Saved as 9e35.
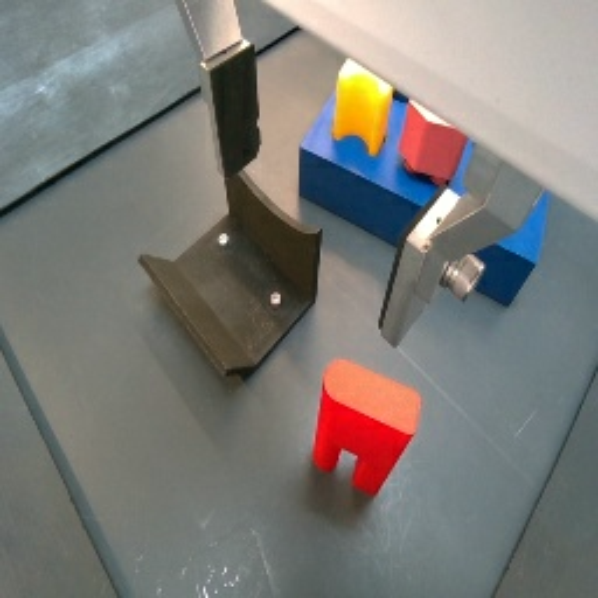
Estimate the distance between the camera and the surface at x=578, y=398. Roughly 30.4 cm.
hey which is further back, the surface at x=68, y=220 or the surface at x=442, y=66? The surface at x=68, y=220.
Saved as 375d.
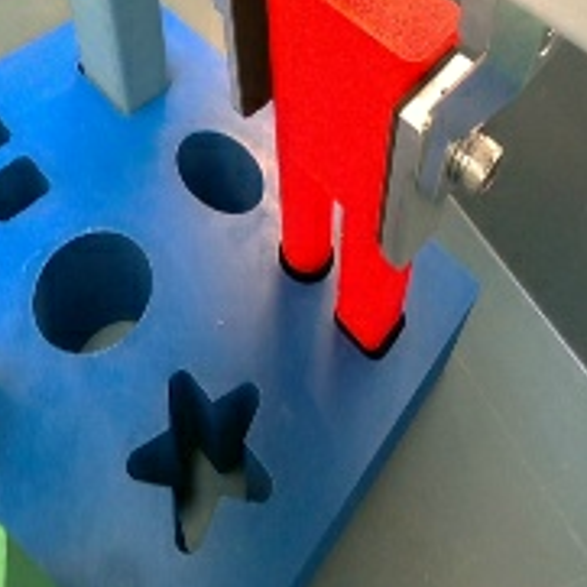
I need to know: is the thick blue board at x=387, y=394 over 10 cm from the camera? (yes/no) Yes.
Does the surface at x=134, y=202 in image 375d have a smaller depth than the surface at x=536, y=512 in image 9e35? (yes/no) Yes.
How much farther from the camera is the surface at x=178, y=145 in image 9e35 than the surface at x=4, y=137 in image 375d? 20.3 cm.
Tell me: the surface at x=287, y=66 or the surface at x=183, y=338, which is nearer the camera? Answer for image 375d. The surface at x=287, y=66.
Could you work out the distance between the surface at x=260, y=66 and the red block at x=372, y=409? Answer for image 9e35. Roughly 44.3 cm.
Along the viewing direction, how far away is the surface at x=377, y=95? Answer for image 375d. Roughly 11.4 cm.
